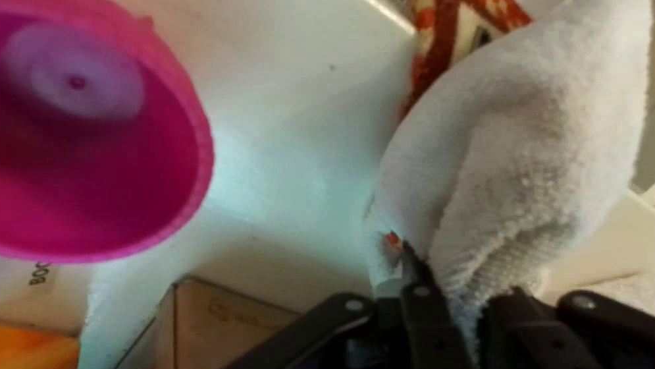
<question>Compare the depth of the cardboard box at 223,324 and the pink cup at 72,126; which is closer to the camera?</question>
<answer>pink cup</answer>
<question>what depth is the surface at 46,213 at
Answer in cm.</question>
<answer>11.6</answer>
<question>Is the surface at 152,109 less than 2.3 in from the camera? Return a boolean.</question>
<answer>false</answer>
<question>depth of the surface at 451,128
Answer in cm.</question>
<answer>12.3</answer>
